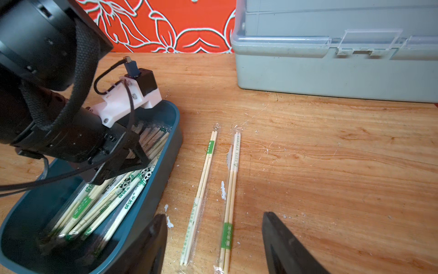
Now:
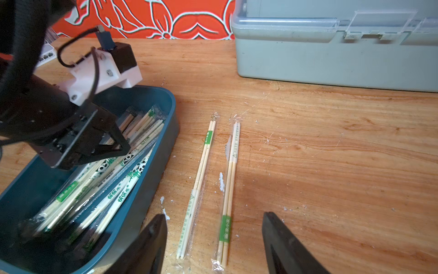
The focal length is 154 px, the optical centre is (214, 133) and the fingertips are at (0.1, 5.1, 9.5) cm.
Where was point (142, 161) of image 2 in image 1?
[148, 169]
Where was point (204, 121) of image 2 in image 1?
[207, 131]
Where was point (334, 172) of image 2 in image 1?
[332, 180]
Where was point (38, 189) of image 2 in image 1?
[51, 198]
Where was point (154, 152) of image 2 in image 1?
[160, 161]
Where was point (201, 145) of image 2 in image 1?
[203, 155]
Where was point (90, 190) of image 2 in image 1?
[99, 198]
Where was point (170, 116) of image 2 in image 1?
[175, 127]
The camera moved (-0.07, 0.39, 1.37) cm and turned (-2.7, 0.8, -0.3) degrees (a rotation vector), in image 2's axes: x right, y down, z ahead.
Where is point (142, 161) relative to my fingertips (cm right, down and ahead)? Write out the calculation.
Same point in image 1: (148, 169)
Lens distortion: small
Corrected for the turn = (148, 169) rotated by (2.7, -0.8, 0.3) degrees = (146, 161)
Disparity in x = 146 - 142 = 4 px, too small to triangulate
Estimated depth ~ 25.6 cm
Right of the camera ~ -12.0 cm
Down from the camera ~ 4.3 cm
From the fingertips = (right, down, depth) - fingertips = (-12.0, 4.3, 25.6) - (0.1, 5.1, 9.5) = (-12.1, -0.8, 16.1) cm
Between the fingers? no
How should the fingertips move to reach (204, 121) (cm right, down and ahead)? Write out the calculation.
Same point in image 1: (207, 131)
Lens distortion: small
Corrected for the turn = (207, 131) rotated by (2.7, -0.8, 0.3) degrees = (205, 124)
Disparity in y = 124 - 121 = 3 px, too small to triangulate
Estimated depth ~ 30.0 cm
Right of the camera = (x - centre x) * depth / focal length = (204 - 214) * 30.0 / 154 = -1.9 cm
Down from the camera = (y - centre y) * depth / focal length = (121 - 133) * 30.0 / 154 = -2.3 cm
From the fingertips = (right, down, depth) - fingertips = (-1.9, -2.3, 30.0) - (0.1, 5.1, 9.5) = (-2.0, -7.4, 20.5) cm
Between the fingers? no
